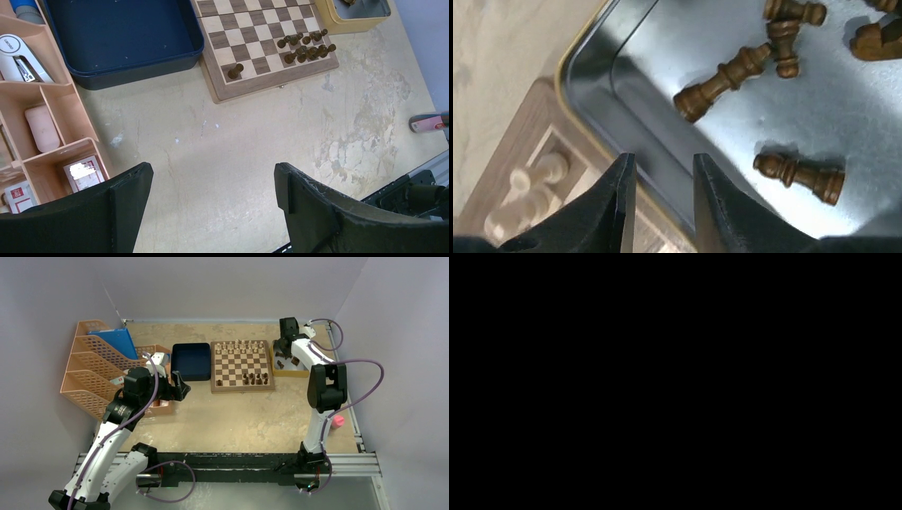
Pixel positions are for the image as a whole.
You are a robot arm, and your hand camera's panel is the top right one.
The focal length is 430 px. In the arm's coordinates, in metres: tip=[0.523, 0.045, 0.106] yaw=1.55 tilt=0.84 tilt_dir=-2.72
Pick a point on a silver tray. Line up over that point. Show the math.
Silver tray: at (875, 113)
Where the gripper would land: (736, 124)
Error right in the picture ≈ 0.066 m
Error up in the picture ≈ 0.010 m
Picture right, in the arm's axes = (cos(yaw), sin(yaw)) = (cos(1.55), sin(1.55)) = (0.021, 1.000)
Picture up, in the arm's axes = (-sin(yaw), cos(yaw)) = (-1.000, 0.021)
Move = error right × picture right + error up × picture up = 0.066 × (0.021, 1.000) + 0.010 × (-1.000, 0.021) = (-0.009, 0.066) m
New position = tip + move = (0.523, 0.045) + (-0.009, 0.066) = (0.514, 0.111) m
Distance to move = √((-0.009)² + 0.066²) = 0.067 m
Lined up before the move (within 0.02 m)? 0.067 ≥ 0.02, so no
